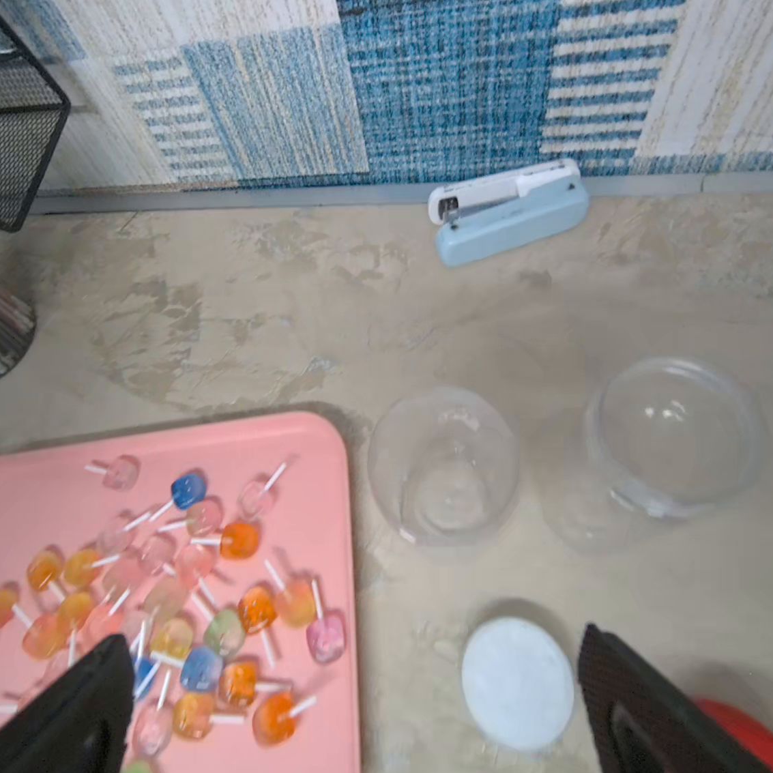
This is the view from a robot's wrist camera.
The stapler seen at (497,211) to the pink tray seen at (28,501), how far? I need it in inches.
15.4 in
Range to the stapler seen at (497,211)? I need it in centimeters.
32.5 cm
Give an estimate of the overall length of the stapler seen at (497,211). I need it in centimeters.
10.3 cm
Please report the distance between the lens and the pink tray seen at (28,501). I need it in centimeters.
33.7 cm
